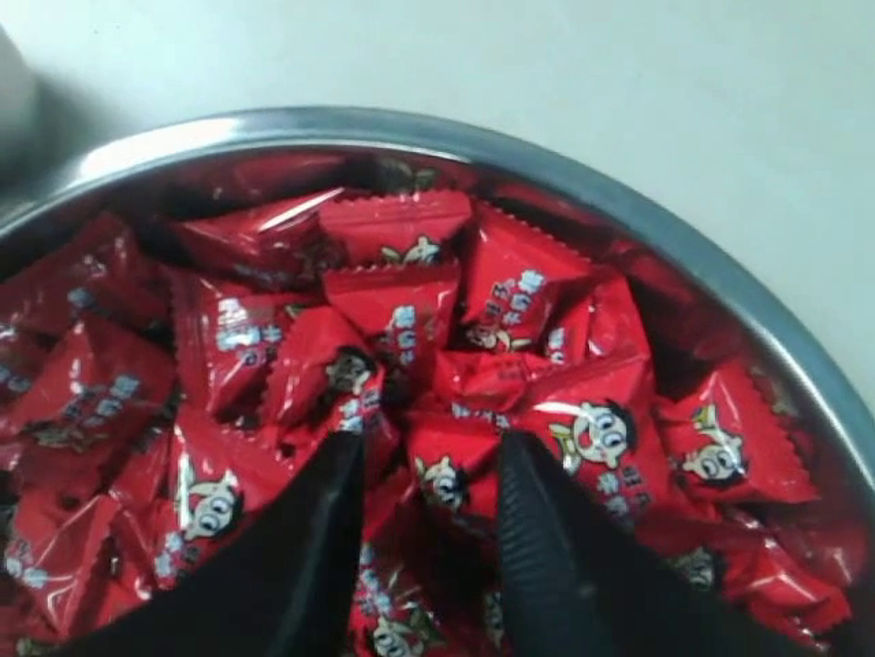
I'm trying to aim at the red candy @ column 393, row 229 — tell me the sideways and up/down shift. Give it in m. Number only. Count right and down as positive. [-0.01, -0.04]
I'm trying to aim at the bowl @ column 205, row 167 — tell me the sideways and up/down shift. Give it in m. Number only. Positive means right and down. [-0.05, -0.05]
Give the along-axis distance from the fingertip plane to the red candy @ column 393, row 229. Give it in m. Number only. 0.03
